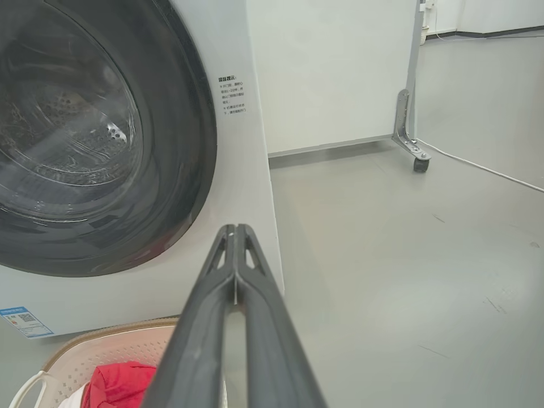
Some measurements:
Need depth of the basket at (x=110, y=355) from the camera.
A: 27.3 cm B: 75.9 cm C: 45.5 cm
C: 45.5 cm
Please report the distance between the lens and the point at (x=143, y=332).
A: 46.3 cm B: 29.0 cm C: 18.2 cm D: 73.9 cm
A: 46.3 cm
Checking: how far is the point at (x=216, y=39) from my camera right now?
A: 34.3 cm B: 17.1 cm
A: 34.3 cm
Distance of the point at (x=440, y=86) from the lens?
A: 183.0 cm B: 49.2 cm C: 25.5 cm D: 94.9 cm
A: 183.0 cm
